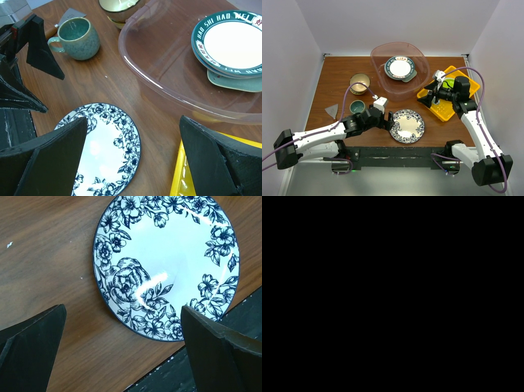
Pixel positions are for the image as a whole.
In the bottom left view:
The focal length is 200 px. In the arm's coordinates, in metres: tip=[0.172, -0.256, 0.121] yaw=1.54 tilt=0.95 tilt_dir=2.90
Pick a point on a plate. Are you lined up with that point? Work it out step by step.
Plate: at (166, 256)
Spot straight below the gripper: (101, 304)
Offset right in the picture ≈ 0.089 m
Offset up in the picture ≈ 0.066 m
Picture right, in the arm's axes = (cos(yaw), sin(yaw)) = (cos(1.54), sin(1.54)) = (0.031, 1.000)
Picture up, in the arm's axes = (-sin(yaw), cos(yaw)) = (-1.000, 0.031)
Move = offset right × picture right + offset up × picture up = 0.089 × (0.031, 1.000) + 0.066 × (-1.000, 0.031) = (-0.063, 0.091) m
Target = tip + move = (0.172, -0.256) + (-0.063, 0.091) = (0.109, -0.165) m
Length of the move = √((-0.063)² + 0.091²) = 0.111 m
Lined up (within 0.02 m)? 0.111 ≥ 0.02, so no
